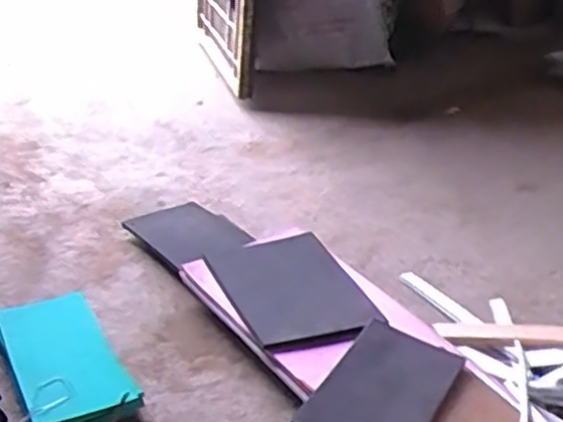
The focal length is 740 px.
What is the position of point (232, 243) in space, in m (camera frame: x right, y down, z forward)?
(-0.092, 0.062, 1.385)

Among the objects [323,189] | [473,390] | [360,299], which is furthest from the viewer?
[323,189]

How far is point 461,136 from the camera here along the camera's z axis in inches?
82.66

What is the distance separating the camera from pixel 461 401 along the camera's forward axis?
1058 millimetres

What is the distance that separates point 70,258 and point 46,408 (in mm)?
453

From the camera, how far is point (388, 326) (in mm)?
1184

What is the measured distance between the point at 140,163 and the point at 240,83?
0.545 m

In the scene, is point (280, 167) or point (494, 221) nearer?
point (494, 221)

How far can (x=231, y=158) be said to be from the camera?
6.130 feet

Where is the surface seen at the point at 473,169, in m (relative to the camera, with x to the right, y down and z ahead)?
(0.477, -0.103, 1.926)

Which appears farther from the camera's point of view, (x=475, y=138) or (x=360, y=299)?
(x=475, y=138)

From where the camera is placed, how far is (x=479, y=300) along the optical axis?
4.608 ft

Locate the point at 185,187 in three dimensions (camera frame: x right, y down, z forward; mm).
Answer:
(-225, -55, 1719)

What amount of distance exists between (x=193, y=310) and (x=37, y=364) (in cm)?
29.9

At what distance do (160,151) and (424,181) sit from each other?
0.649 m

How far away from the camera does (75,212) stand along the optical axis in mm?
1570

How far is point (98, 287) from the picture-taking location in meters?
1.326

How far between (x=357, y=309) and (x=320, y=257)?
126 mm

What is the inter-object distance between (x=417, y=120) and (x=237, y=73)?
54.5 centimetres

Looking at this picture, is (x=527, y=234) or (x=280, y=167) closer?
(x=527, y=234)

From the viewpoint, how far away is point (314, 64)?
2.385 meters

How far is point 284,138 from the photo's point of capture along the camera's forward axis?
2.018 m

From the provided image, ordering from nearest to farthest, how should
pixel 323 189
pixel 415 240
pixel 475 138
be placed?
pixel 415 240 < pixel 323 189 < pixel 475 138
